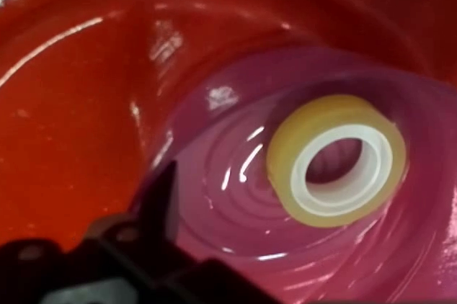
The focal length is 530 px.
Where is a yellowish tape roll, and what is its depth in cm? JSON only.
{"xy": [339, 117], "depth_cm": 16.4}
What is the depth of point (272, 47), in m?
0.164
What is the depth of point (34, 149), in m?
0.173
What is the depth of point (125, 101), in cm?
16.8
